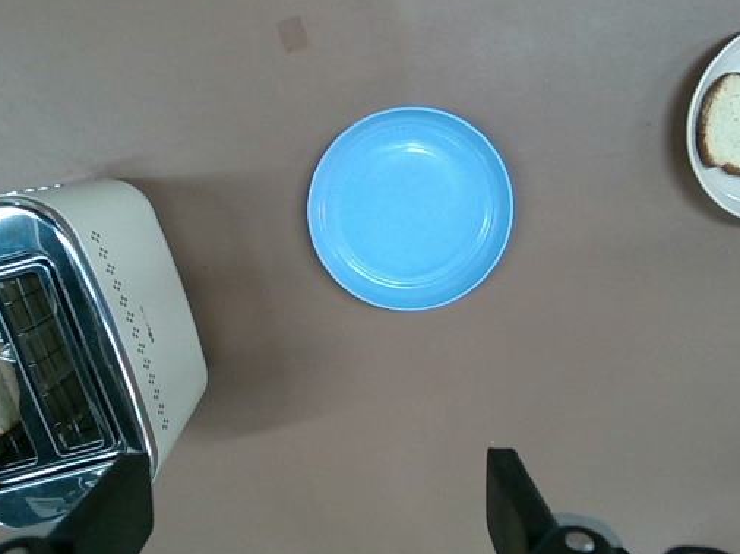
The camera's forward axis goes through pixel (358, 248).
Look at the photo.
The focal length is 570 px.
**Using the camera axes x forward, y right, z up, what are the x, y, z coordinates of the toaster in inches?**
(15.4, -7.9, -0.5)

